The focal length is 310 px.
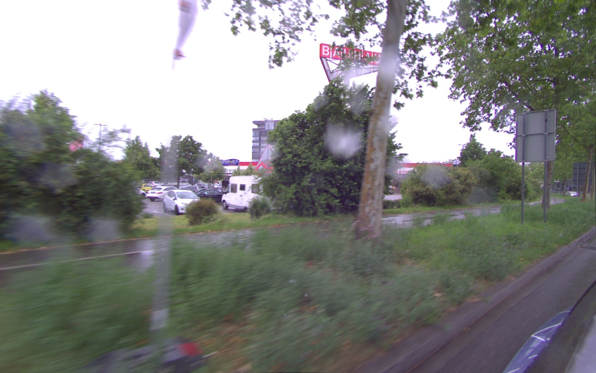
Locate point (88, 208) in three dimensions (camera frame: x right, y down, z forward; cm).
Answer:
(-551, 66, 823)

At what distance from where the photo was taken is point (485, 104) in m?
16.3

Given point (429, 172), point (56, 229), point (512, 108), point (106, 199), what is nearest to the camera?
point (56, 229)

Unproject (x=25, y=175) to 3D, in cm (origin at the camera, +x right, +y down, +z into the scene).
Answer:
(-665, -17, 765)

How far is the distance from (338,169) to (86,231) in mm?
10310

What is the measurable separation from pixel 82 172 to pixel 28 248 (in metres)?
2.33

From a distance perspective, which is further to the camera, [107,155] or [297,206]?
[297,206]

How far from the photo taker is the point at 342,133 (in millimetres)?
14785

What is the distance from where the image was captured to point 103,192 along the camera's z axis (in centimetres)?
846

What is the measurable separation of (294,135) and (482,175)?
69.7ft

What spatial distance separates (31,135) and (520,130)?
50.2 feet

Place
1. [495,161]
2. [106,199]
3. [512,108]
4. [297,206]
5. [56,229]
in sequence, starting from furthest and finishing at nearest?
[495,161] > [512,108] > [297,206] > [106,199] > [56,229]

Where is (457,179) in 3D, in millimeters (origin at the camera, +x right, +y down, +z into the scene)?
(12045, -211, 22681)

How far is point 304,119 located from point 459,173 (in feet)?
52.2

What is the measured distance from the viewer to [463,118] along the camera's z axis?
656 inches

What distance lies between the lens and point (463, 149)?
5314 centimetres

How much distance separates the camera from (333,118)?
48.3 feet

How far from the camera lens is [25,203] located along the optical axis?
773cm

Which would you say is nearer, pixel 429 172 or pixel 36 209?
pixel 36 209

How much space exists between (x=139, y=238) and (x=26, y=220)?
2.48 meters

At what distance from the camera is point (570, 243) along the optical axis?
7.65 metres

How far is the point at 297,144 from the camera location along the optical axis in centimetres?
1584

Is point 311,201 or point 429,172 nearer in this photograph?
point 311,201
